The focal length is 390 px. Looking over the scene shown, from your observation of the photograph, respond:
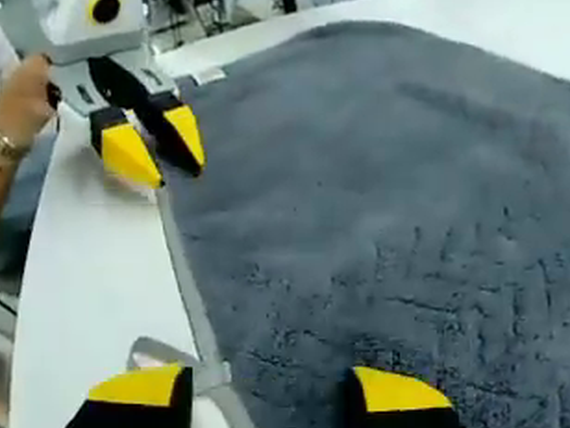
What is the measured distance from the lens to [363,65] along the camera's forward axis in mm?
344

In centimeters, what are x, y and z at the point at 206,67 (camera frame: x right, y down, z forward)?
(-9.9, -18.5, 46.6)

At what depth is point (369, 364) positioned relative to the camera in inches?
5.17

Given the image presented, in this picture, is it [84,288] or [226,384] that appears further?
[84,288]

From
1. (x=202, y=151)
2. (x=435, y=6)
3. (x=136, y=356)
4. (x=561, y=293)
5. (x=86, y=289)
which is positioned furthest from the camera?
(x=435, y=6)

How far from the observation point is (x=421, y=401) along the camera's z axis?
3.44 inches

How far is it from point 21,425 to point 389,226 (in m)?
0.194

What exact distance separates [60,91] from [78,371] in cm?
20.6

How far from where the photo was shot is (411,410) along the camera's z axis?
0.084 metres

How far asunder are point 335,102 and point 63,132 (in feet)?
1.066

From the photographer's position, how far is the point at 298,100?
0.309 metres

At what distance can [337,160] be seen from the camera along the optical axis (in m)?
0.232

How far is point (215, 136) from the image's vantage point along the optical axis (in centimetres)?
29.1

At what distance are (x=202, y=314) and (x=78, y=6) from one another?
0.227m

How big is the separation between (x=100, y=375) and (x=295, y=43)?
1.396ft

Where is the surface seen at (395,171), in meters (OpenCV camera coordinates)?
(0.062, -0.023, 0.213)

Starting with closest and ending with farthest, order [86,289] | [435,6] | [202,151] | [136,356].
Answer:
[136,356] < [86,289] < [202,151] < [435,6]

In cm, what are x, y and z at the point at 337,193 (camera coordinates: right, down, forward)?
(2.8, -1.1, 20.8)

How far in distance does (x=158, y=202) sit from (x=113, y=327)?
0.097m

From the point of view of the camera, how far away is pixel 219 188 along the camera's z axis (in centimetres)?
23.6

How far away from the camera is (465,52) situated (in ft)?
1.099

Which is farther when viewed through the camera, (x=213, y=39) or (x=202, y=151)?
(x=213, y=39)
